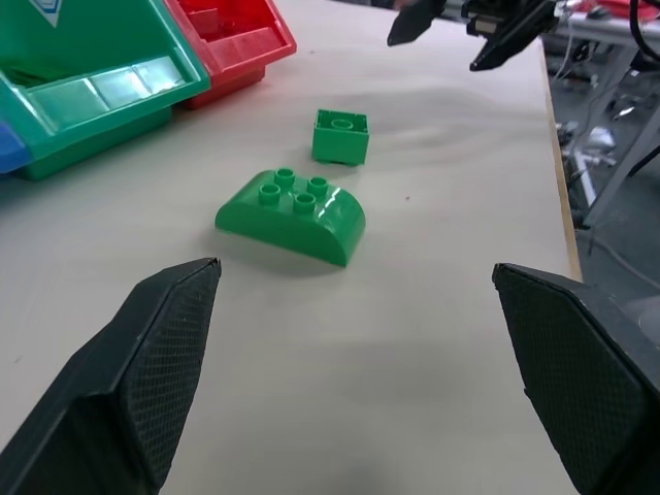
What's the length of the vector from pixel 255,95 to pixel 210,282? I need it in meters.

I'd say 0.261 m.

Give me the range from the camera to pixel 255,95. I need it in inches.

Looks like 12.6 in.

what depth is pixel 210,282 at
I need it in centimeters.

Roughly 9.6 cm.

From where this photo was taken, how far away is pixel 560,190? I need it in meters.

Looks like 0.243 m.

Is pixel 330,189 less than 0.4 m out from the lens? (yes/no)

yes

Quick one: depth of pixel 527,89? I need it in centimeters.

Roughly 40.2 cm.

